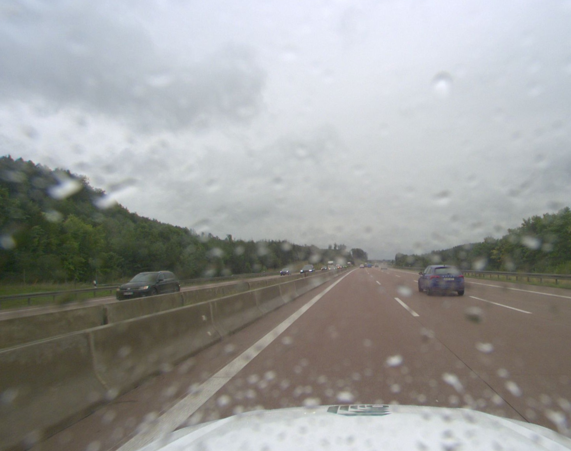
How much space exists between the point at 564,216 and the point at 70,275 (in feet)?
272

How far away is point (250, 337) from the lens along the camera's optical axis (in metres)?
8.04

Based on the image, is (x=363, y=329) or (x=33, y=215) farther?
(x=33, y=215)

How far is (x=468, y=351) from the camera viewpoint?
5815 mm

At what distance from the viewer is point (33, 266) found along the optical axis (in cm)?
4856

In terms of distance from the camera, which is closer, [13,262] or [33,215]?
[13,262]

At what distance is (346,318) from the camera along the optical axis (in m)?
10.2

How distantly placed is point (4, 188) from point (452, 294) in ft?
148

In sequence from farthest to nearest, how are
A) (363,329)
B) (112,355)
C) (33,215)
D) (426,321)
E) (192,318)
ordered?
(33,215)
(426,321)
(363,329)
(192,318)
(112,355)

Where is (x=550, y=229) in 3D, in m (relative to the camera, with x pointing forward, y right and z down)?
(67.10, 52.65, 0.42)

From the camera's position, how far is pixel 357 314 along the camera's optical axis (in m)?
10.9

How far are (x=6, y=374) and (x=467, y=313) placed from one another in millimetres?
10188

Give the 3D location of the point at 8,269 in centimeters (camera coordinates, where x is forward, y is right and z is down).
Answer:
(4265, -2657, 457)

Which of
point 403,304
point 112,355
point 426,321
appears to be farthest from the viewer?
point 403,304

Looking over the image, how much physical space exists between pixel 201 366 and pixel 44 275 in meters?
49.4

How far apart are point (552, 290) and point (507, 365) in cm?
1654

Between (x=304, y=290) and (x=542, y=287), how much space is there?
13.9 m

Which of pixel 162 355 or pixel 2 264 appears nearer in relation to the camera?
pixel 162 355

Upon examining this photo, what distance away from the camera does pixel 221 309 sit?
28.7 feet

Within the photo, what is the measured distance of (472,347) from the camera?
6.10m

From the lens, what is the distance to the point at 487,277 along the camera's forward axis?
3269cm

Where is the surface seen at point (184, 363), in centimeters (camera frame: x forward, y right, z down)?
(608, -150, 213)

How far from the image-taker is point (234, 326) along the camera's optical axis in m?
8.94
